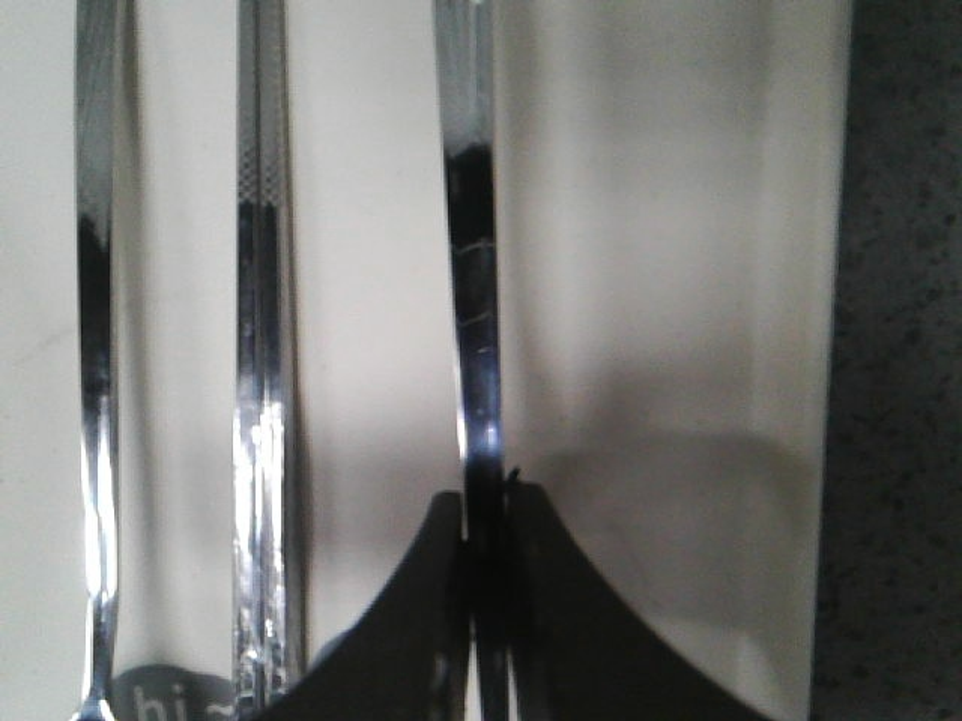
gripper-frame offset to the thin shiny metal handle near (268, 631) (centimeters; positive means left and down and forward) = [4, 3, 2]
